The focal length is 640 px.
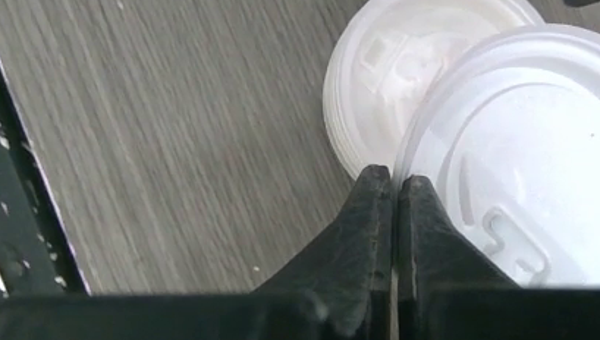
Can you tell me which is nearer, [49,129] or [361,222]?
[361,222]

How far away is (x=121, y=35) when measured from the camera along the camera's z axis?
256 mm

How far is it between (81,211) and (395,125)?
12.0cm

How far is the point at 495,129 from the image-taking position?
0.150 meters

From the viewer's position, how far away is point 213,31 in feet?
0.851

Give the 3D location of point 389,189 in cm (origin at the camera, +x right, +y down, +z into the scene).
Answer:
(1.9, 0.4, 13.1)

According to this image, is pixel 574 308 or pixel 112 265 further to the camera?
pixel 112 265

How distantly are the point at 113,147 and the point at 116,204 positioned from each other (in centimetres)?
2.1

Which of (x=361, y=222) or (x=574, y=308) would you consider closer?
(x=574, y=308)

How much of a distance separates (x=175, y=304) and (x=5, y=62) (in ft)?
0.795

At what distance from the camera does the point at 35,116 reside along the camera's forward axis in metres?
0.252

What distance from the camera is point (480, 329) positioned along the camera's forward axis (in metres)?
0.033

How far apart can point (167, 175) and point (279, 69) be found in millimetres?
59

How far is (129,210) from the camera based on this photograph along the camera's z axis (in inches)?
9.96

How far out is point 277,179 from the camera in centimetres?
25.9

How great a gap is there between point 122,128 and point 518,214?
6.28 inches

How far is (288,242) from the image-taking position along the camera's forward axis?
0.258 m

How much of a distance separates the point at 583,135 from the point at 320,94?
0.128 meters

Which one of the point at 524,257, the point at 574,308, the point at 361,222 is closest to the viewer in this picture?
the point at 574,308

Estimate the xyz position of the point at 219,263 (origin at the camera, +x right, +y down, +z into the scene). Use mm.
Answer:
(-29, 35, 255)

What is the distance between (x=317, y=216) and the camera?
25.9 cm

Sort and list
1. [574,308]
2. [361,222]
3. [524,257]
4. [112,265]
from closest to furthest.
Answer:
[574,308] < [361,222] < [524,257] < [112,265]

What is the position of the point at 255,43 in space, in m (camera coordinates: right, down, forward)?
(-0.017, -0.052, 0.260)
